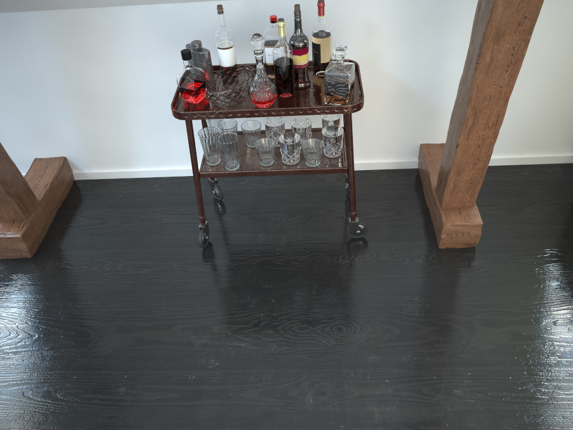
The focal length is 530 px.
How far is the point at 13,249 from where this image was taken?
2501 mm

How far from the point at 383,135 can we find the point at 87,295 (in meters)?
1.64

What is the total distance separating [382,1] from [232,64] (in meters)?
0.71

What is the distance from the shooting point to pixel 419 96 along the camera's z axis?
2.60 metres

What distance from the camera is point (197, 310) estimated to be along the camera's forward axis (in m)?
2.25

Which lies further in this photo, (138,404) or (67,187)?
(67,187)

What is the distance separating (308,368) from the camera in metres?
2.01

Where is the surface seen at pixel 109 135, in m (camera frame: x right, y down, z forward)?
(-0.94, -0.42, 2.80)

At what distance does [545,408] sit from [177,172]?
81.9 inches

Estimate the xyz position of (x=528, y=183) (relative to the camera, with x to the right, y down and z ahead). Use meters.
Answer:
(1.25, -0.16, 2.73)

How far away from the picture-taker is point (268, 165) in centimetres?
230

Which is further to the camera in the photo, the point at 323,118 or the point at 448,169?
the point at 323,118

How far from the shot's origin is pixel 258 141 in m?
2.29

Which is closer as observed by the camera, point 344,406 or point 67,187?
point 344,406

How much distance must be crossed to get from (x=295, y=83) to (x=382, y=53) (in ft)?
1.78

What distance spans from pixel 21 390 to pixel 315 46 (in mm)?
1776

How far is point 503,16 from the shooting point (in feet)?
5.45

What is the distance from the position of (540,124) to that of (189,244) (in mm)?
1865

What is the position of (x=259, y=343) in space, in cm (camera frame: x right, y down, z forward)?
(-11, 51, 210)

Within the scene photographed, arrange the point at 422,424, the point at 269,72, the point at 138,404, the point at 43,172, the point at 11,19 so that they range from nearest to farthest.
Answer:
the point at 422,424, the point at 138,404, the point at 269,72, the point at 11,19, the point at 43,172

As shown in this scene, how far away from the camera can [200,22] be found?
93.7 inches

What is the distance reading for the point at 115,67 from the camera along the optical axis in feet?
8.33

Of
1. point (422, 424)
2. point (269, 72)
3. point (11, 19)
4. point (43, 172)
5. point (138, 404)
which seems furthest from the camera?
point (43, 172)
